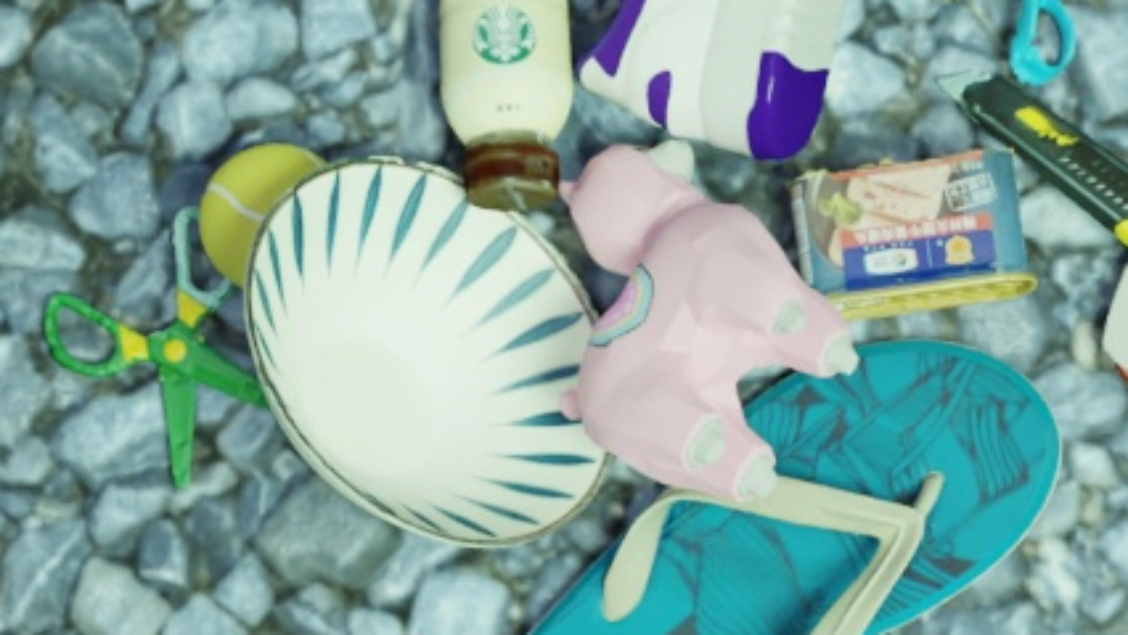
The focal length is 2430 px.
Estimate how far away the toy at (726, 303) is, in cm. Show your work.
Edge pixels: (688, 152), (688, 492)
Real size across the view ≈ 13.9 cm
Size in pixels = 492 − 152 = 340 px
Depth = focal length × real size / size in pixels = 2430 × 13.9 / 340 = 99.3 cm
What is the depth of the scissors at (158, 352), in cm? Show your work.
Edge pixels: (61, 292), (187, 488)
Real size across the view ≈ 10.2 cm
Size in pixels = √((187 − 61)² + (488 − 292)²) = 233 px
Depth = focal length × real size / size in pixels = 2430 × 10.2 / 233 = 106.4 cm
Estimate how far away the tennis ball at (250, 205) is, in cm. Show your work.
Edge pixels: (305, 148), (218, 273)
Real size across the view ≈ 6.5 cm
Size in pixels = √((305 − 218)² + (273 − 148)²) = 152 px
Depth = focal length × real size / size in pixels = 2430 × 6.5 / 152 = 103.9 cm
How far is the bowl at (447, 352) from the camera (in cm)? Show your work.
Edge pixels: (425, 162), (425, 534)
Real size across the view ≈ 15.4 cm
Size in pixels = 534 − 162 = 372 px
Depth = focal length × real size / size in pixels = 2430 × 15.4 / 372 = 100.6 cm
